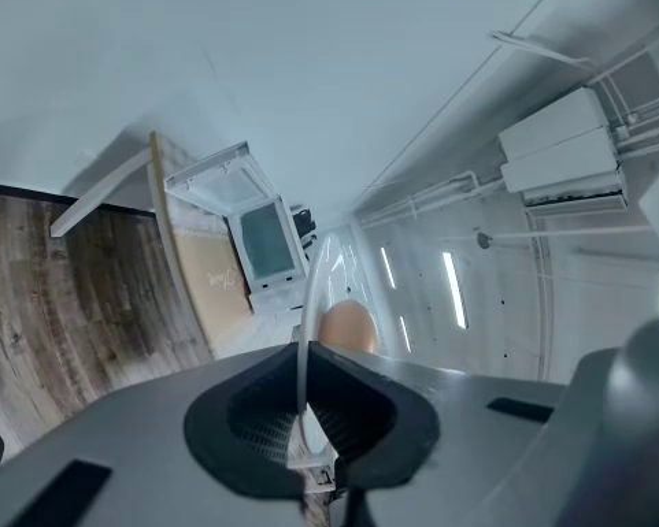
Q: Find the distance between point [484, 308] and the camera. Use centimeters. Reply in plain English.
A: The picture puts point [484, 308] at a depth of 319 cm.
Q: Give me the depth of point [373, 136]. Use centimeters. Reply in plain English.
A: Point [373, 136] has a depth from the camera of 124 cm.
Q: What's the z-distance of point [428, 92] from the camera (centimeters)? Reply in plain English.
A: The range from the camera to point [428, 92] is 83 cm.
